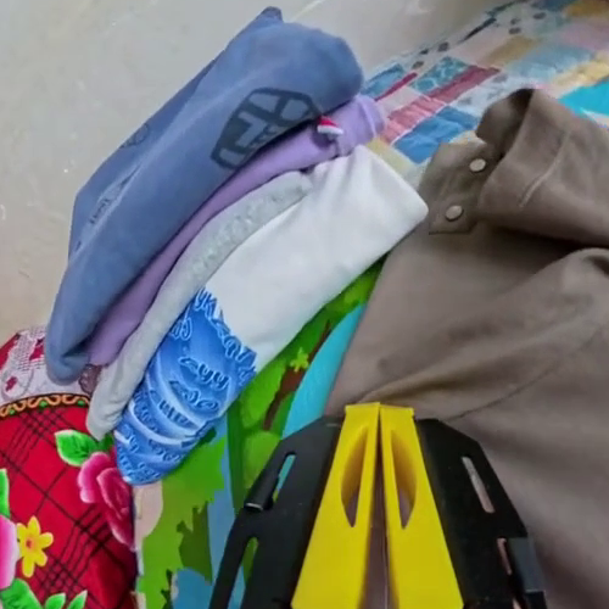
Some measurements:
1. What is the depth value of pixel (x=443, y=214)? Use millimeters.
Somewhere near 237 mm.
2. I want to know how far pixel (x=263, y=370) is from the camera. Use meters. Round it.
That's 0.34 m.
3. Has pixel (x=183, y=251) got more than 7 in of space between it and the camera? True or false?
True
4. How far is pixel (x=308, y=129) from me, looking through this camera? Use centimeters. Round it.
Close to 26 cm.
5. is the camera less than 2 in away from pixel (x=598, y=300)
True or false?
False
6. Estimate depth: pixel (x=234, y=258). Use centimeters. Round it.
Around 28 cm.
